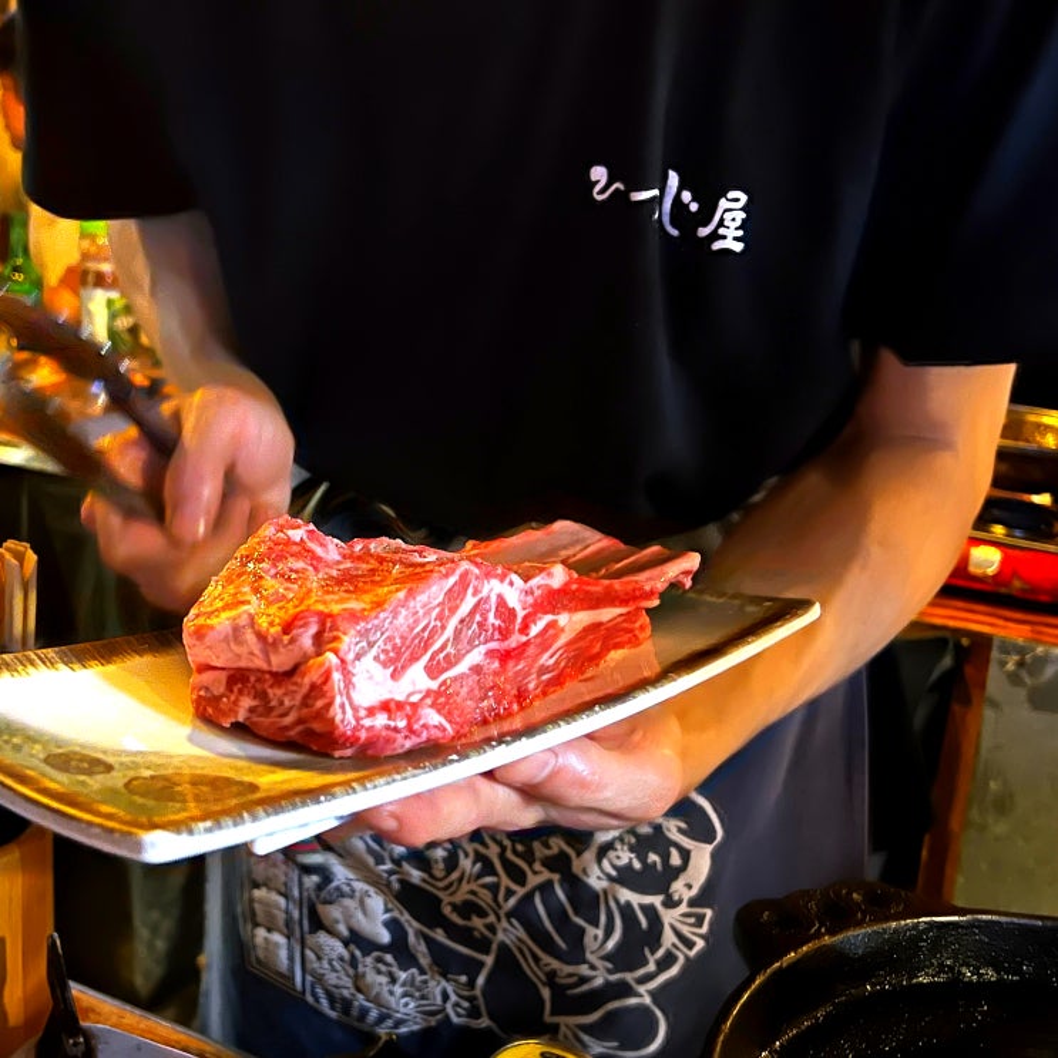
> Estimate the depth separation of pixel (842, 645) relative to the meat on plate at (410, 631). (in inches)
6.7 inches
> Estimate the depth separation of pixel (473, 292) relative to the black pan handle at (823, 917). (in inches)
8.0 inches
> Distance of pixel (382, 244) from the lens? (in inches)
35.5 inches
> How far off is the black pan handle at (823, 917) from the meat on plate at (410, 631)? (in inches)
7.8 inches
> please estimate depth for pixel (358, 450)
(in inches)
36.0 inches
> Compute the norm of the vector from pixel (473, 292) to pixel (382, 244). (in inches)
2.2 inches
